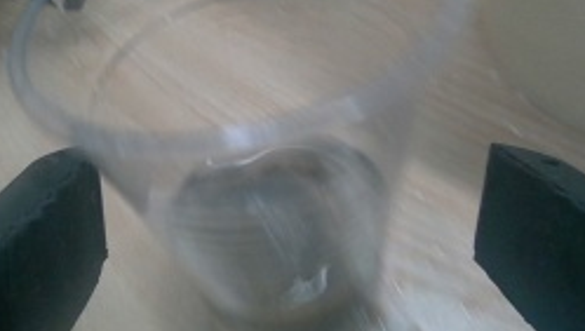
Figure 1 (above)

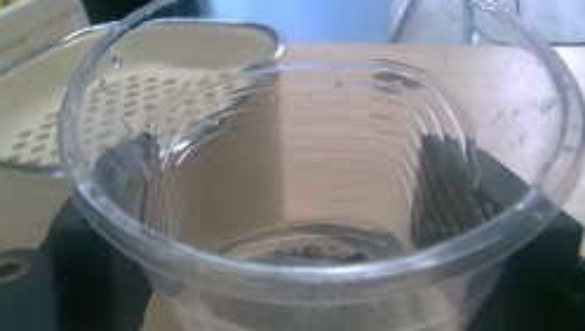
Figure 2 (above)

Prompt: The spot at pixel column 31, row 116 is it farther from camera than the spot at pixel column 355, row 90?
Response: Yes.

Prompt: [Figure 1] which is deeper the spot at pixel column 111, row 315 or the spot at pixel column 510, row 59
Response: The spot at pixel column 510, row 59.

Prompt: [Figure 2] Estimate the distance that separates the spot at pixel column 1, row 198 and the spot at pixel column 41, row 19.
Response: Approximately 15.6 cm.

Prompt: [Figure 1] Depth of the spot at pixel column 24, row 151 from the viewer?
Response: Approximately 19.6 cm.

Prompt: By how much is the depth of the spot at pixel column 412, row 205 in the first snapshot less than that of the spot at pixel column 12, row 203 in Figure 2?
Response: 2.6 cm.

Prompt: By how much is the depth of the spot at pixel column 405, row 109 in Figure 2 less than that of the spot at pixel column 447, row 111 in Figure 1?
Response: 5.8 cm.

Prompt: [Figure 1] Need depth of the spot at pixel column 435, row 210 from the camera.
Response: Approximately 15.9 cm.

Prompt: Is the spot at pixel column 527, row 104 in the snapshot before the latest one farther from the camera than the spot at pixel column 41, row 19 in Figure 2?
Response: No.

